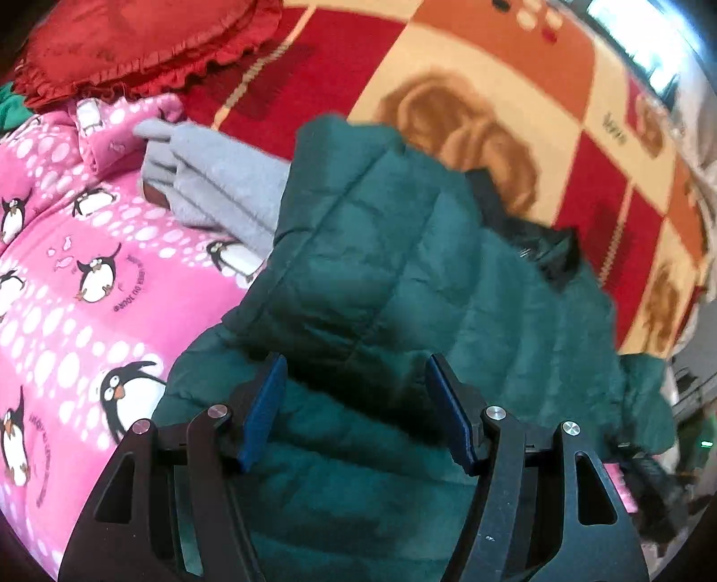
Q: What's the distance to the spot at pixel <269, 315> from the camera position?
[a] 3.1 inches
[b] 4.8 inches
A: b
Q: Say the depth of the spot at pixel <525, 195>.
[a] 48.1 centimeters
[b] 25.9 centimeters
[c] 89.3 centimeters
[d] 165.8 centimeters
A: b
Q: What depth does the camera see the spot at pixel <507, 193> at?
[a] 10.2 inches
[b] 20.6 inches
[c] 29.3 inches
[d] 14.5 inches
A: a
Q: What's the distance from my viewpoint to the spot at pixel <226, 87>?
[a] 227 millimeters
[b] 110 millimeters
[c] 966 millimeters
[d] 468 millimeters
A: a
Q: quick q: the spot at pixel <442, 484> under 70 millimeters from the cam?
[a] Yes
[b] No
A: b
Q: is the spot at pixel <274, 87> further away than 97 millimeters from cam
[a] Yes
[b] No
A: a
